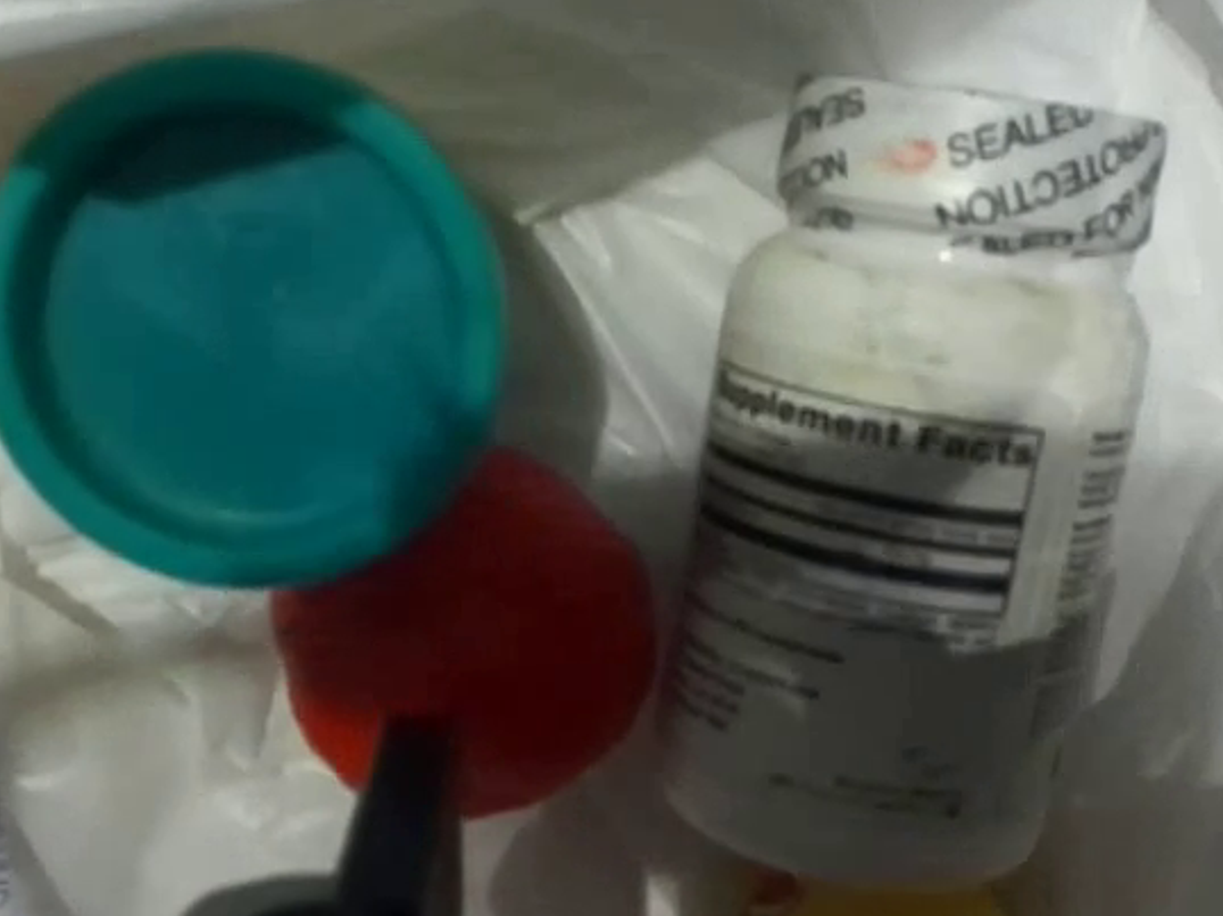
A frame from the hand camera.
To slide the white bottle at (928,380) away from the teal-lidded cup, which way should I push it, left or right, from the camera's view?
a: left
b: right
b
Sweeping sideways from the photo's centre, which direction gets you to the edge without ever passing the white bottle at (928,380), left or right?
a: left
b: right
a
